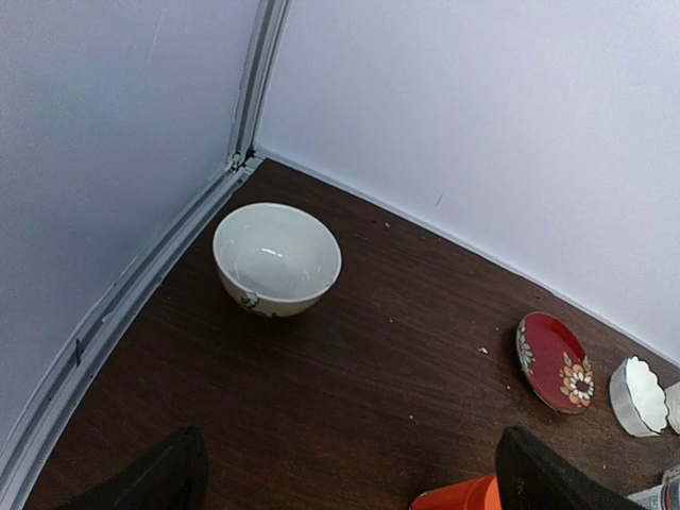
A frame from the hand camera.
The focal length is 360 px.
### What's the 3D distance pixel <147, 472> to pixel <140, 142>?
0.307 metres

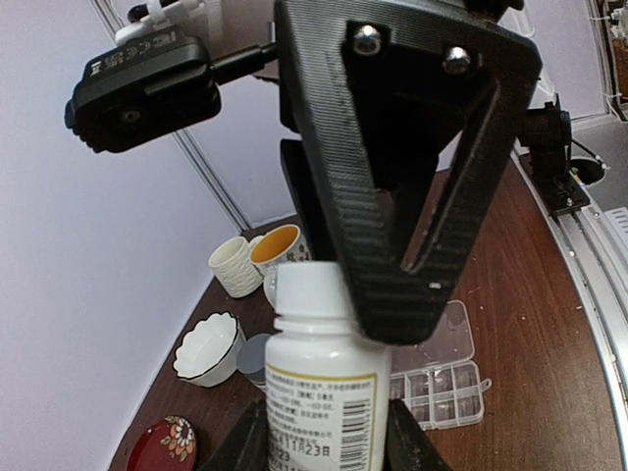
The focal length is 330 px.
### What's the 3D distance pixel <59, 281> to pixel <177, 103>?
0.581 metres

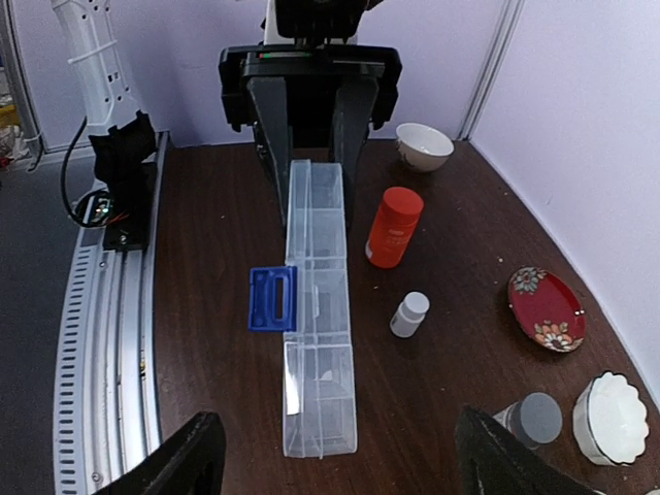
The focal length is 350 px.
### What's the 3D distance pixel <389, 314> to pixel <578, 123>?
0.529 metres

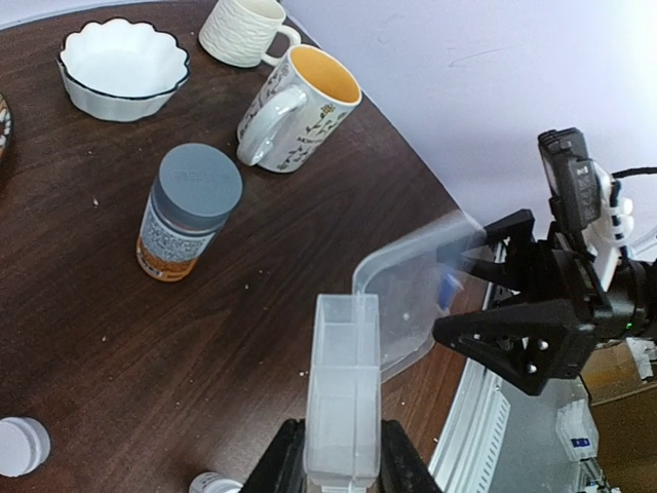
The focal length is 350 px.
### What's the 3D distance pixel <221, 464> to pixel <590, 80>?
0.736 metres

